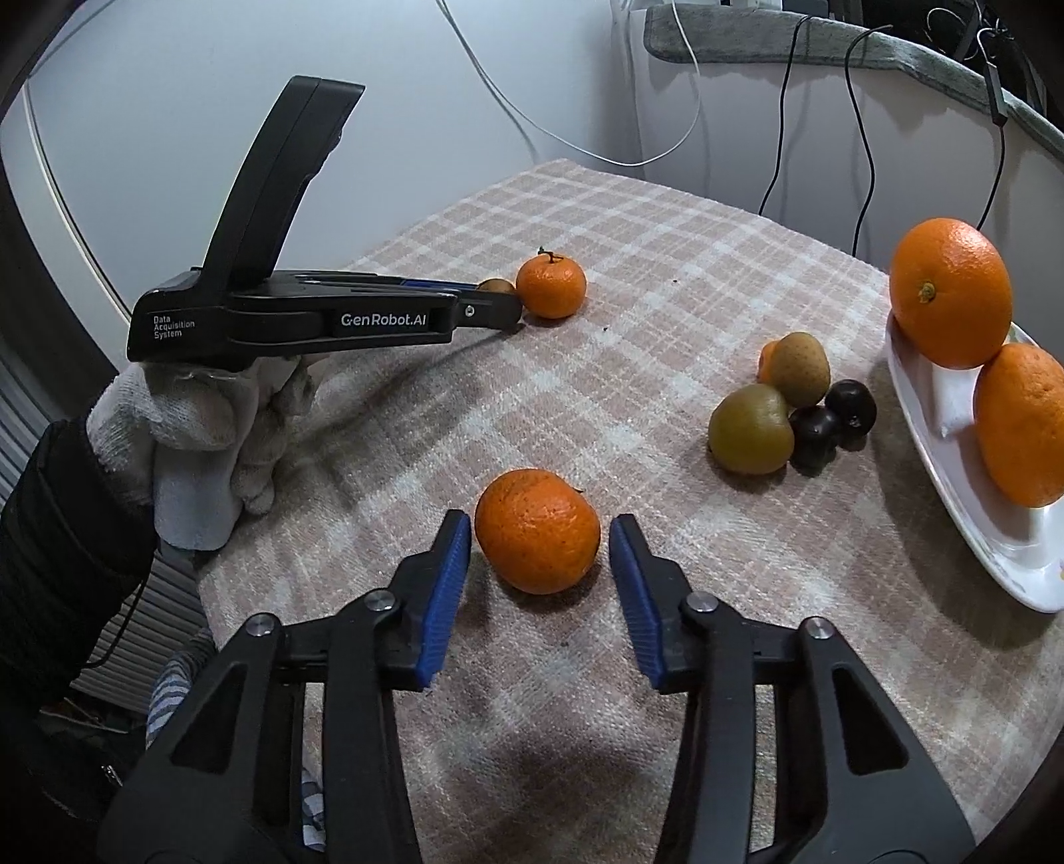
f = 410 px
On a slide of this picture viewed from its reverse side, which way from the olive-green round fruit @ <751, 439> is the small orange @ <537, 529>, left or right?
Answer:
right
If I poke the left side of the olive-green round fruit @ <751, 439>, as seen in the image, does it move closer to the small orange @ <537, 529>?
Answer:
no
